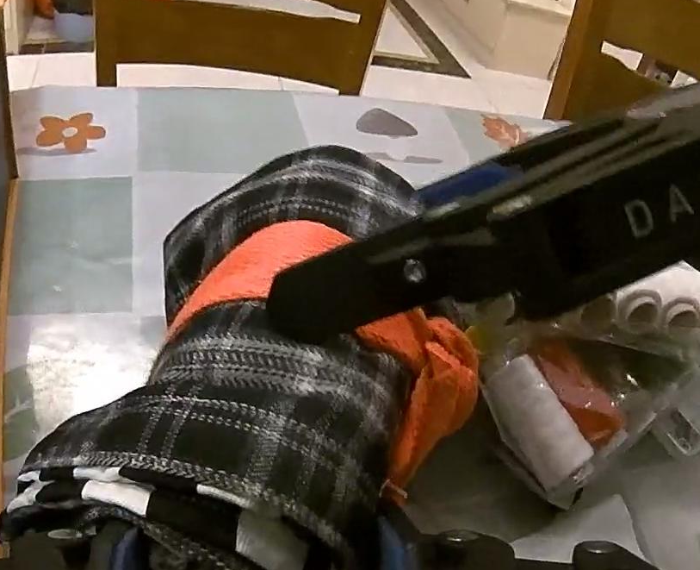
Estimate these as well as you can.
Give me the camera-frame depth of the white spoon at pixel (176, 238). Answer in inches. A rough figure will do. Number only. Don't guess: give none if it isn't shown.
none

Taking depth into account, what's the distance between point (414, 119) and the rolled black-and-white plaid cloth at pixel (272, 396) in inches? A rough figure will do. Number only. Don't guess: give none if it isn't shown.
13

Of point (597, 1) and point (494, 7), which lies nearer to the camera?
point (597, 1)

